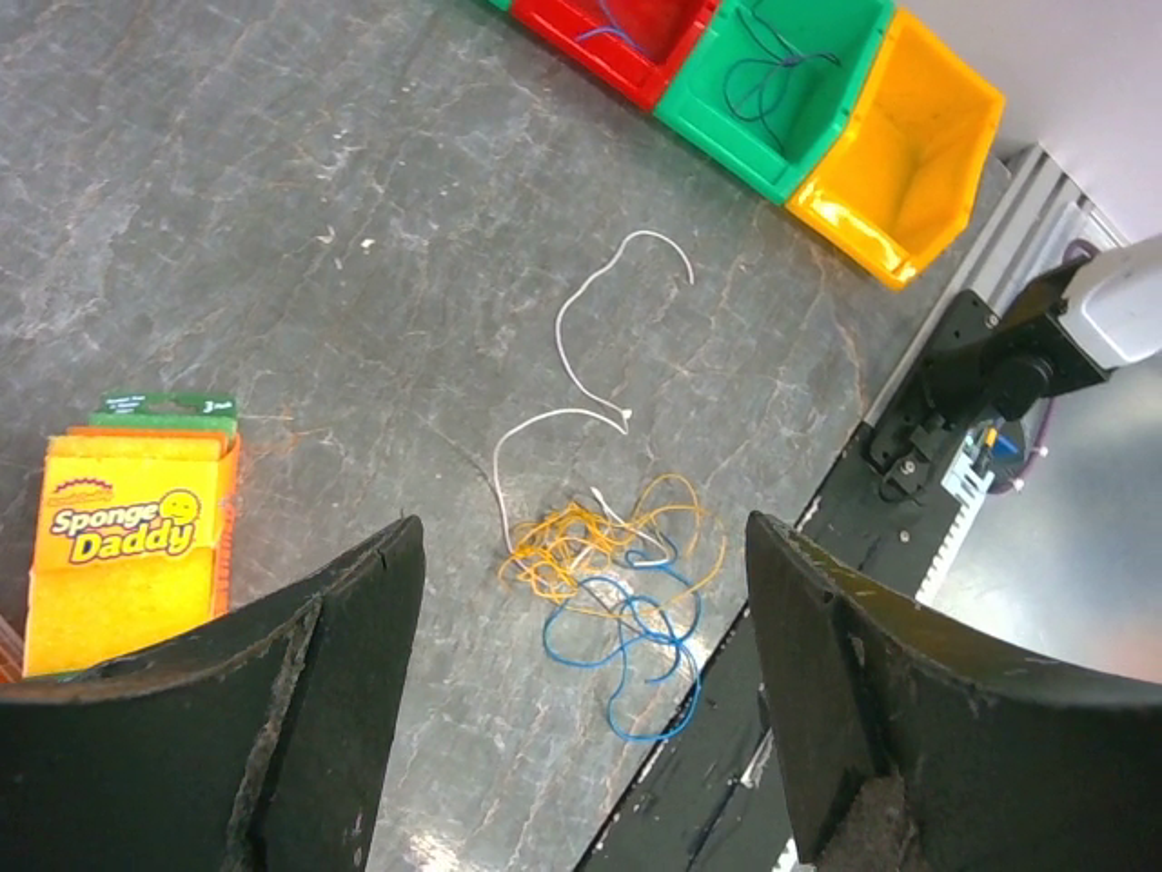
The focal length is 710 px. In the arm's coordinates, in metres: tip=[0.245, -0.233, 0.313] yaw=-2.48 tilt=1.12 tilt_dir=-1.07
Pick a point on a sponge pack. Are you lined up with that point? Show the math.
Sponge pack: at (137, 544)
Where the gripper would land if lowered straight down: (431, 576)
Offset right in the image ≈ -0.141 m
Offset up in the image ≈ 0.012 m
Image right, in the arm's axes = (cos(yaw), sin(yaw)) = (cos(-2.48), sin(-2.48)) = (-0.789, -0.614)
Image up, in the arm's axes = (-sin(yaw), cos(yaw)) = (0.614, -0.789)
Move = offset right × image right + offset up × image up = -0.141 × (-0.789, -0.614) + 0.012 × (0.614, -0.789) = (0.119, 0.077) m
New position = tip + move = (0.245, -0.233) + (0.119, 0.077) = (0.364, -0.156) m
Distance to move = √(0.119² + 0.077²) = 0.142 m
Lined up (within 0.02 m)? 0.142 ≥ 0.02, so no
